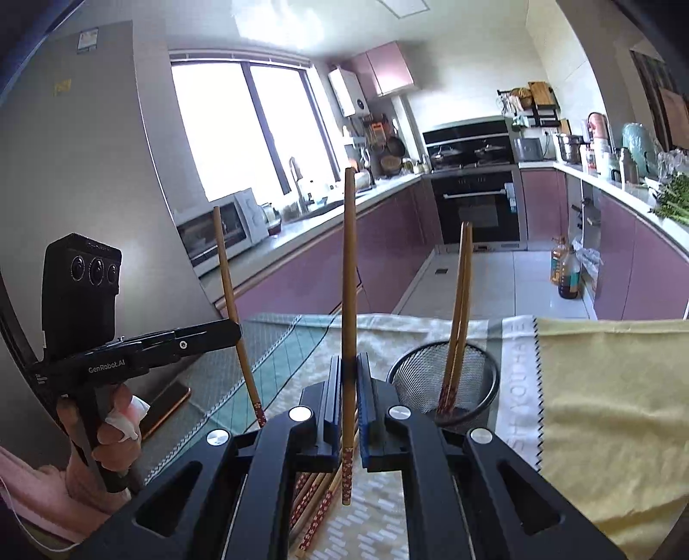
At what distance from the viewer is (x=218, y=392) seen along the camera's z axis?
39.9cm

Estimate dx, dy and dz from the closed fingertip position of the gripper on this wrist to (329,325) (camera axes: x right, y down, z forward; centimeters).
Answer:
(-3.2, 1.4, 35.1)

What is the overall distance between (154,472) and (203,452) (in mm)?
378

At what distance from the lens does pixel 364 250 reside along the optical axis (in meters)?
1.40

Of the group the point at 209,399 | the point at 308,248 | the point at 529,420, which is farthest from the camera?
the point at 308,248

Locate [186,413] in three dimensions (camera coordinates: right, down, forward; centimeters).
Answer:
(-27.4, 19.9, 36.3)

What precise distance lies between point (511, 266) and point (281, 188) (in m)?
1.90

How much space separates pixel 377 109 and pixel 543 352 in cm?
301.8

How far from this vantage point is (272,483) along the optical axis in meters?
0.05

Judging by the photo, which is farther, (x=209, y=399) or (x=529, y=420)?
(x=209, y=399)

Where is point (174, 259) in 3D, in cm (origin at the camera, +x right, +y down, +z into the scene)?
(-40.4, -9.2, 52.5)

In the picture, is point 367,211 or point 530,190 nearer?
point 367,211

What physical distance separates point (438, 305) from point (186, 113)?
2079mm

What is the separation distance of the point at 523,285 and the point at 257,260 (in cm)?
173.0

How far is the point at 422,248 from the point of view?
2.19 m

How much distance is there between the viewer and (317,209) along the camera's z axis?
174.4 cm

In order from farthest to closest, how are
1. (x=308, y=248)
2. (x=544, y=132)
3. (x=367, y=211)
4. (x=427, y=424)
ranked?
1. (x=544, y=132)
2. (x=367, y=211)
3. (x=308, y=248)
4. (x=427, y=424)

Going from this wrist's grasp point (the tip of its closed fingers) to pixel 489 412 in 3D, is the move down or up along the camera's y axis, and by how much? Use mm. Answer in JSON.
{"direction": "down", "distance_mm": 84}

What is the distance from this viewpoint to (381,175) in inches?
101.03

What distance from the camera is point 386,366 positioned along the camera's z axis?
0.35 m

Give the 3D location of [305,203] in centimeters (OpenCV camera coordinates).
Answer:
(-26.8, -63.0, 168.2)

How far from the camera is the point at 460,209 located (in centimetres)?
213.4

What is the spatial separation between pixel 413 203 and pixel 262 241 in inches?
55.43

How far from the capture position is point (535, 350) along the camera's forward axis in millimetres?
270

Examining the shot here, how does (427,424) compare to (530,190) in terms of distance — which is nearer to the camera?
(427,424)

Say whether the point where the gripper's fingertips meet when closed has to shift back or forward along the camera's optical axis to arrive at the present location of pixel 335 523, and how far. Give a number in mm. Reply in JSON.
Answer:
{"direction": "forward", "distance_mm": 47}

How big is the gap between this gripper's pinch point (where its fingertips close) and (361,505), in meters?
0.17
